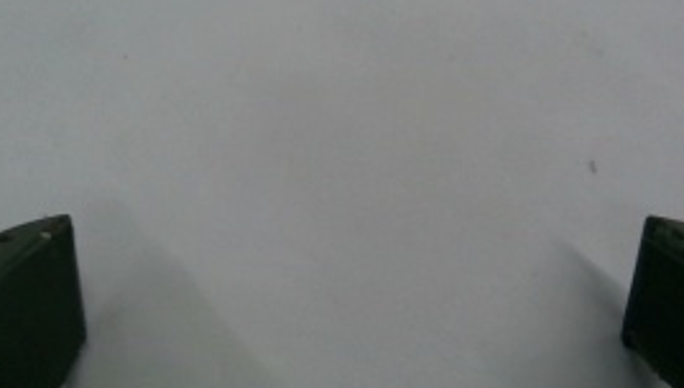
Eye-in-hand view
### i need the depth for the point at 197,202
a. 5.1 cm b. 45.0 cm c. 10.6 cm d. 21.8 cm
c

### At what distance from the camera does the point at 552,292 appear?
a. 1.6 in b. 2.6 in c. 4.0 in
c

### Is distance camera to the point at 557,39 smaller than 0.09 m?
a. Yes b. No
b

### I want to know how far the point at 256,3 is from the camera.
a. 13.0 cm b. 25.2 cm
a

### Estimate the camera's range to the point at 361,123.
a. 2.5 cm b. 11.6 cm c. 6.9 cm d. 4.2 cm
b

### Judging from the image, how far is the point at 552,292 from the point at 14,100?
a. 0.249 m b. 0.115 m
b

